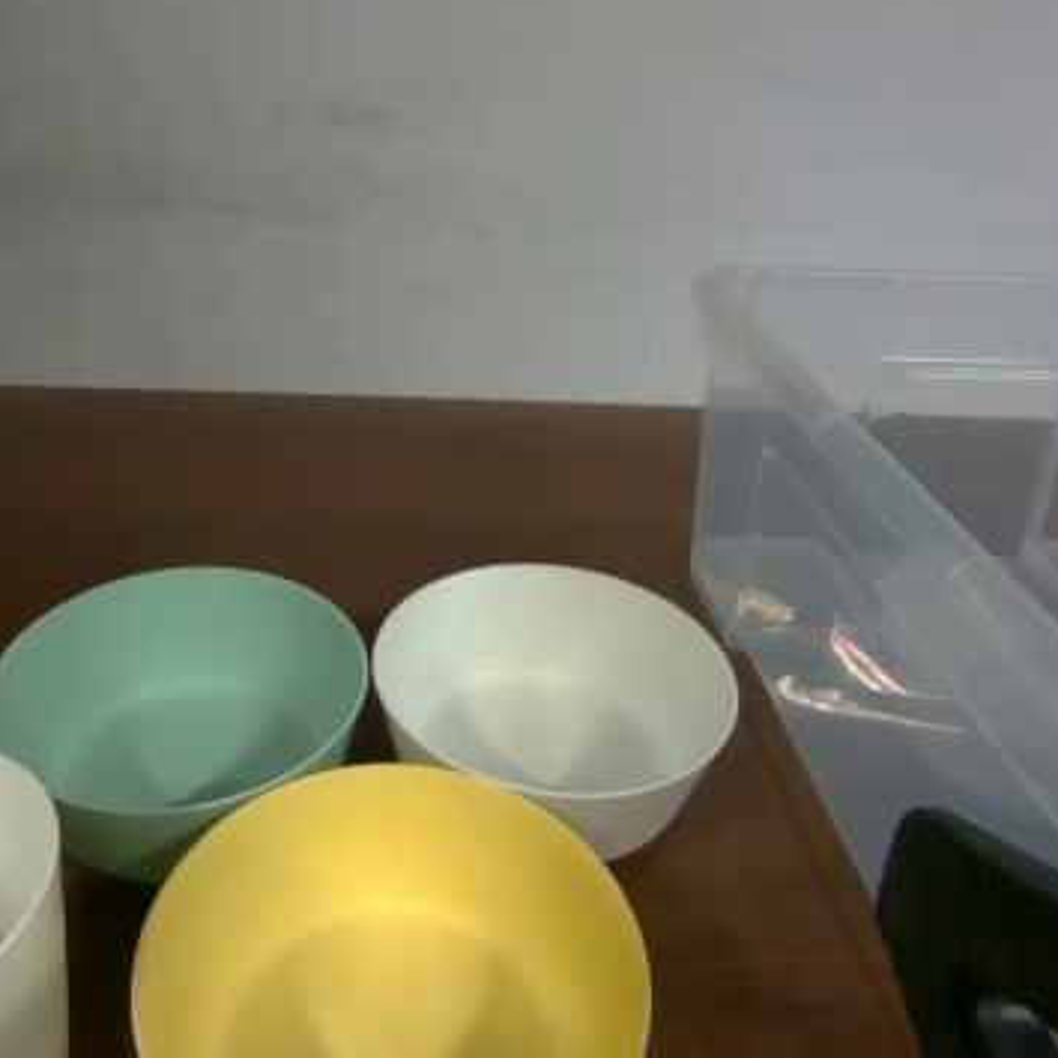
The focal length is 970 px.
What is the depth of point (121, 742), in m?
0.345
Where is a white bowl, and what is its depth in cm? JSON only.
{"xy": [557, 688], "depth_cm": 37.8}
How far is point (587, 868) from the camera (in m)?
0.253
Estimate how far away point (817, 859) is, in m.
0.317
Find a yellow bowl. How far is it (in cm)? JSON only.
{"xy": [390, 922], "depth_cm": 28.3}
